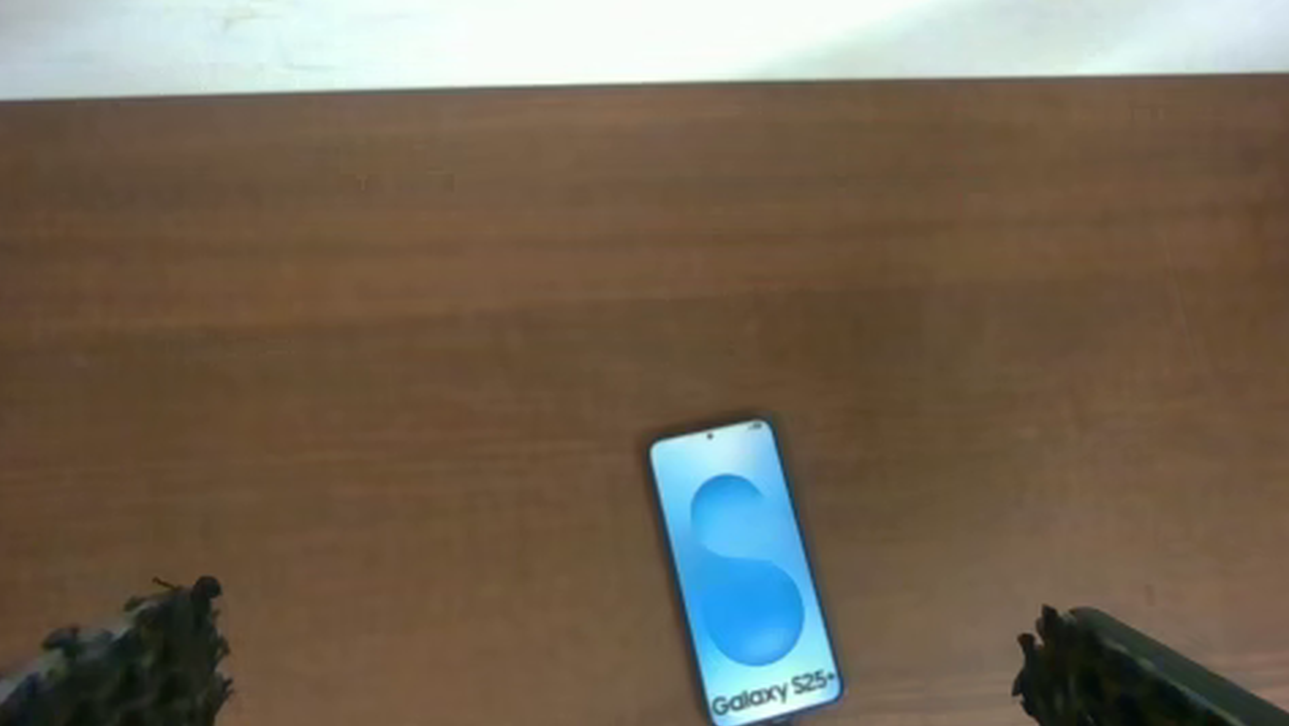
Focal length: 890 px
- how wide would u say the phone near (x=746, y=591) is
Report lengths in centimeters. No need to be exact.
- It's about 7 cm across.
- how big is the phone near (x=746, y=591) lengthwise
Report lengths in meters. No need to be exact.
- Approximately 0.16 m.
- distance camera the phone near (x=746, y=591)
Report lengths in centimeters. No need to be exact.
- The camera is 48 cm from the phone near (x=746, y=591).
